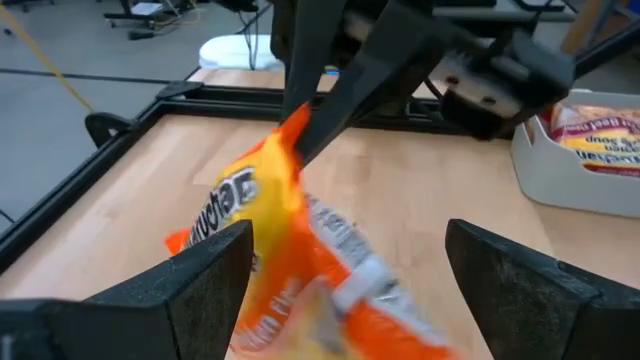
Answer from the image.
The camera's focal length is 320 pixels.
Operator: How much is the distance from the point at (272,332) to the point at (351,208)?
A. 25.5 cm
B. 14.0 cm
Robot: A
Operator: From the camera, how far is the point at (351,208)?
A. 24.9 cm
B. 36.7 cm
Robot: B
Operator: the depth at the point at (272,332)?
A. 25.2 cm
B. 53.4 cm
C. 11.9 cm
Robot: C
Operator: Is the point at (389,166) further away from the camera than the point at (420,259)?
A. Yes
B. No
Robot: A
Operator: Depth of the point at (10,159) from the viewer?
A. 93.9 cm
B. 193.0 cm
Robot: B
Operator: Determine the distance from the point at (420,259) to the point at (104,179).
A. 72.7 cm
B. 39.7 cm
Robot: B
Operator: Tell me the distance from the camera to the point at (201,34).
A. 505.2 cm
B. 172.0 cm
C. 246.3 cm
D. 352.8 cm
Robot: D
Operator: Any idea how far the point at (389,166) is from the point at (10,159)?
A. 829.2 cm
B. 453.4 cm
C. 248.0 cm
D. 135.6 cm
Robot: C
